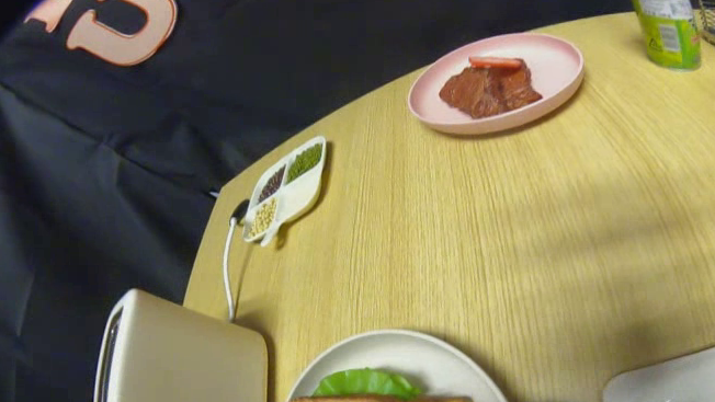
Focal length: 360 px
<question>Can you tell how far point (355, 56) is from the camera, in millimetres? Format: JSON</question>
<answer>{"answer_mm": 636}</answer>
<question>Under 100 mm from the camera, the leafy greens near (364, 385)? Format: JSON</question>
<answer>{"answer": false}</answer>
<question>which of point (301, 353) and the round plate near (419, 352) does the camera see from farther away
Format: JSON</question>
<answer>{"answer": "point (301, 353)"}</answer>
<question>Please compute the straight-line distance between point (337, 244) and the round plate near (419, 352). I need it in millimetres. Format: JSON</question>
<answer>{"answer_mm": 186}</answer>
<question>How much distance separates the camera from point (349, 380), in millimetres? Format: JSON</question>
<answer>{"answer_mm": 225}</answer>
<question>Is point (469, 149) further away from the camera than point (419, 260)? Format: JSON</question>
<answer>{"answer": true}</answer>
<question>Given 400 mm, is point (445, 346) nearer the camera than that? Format: JSON</question>
<answer>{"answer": true}</answer>
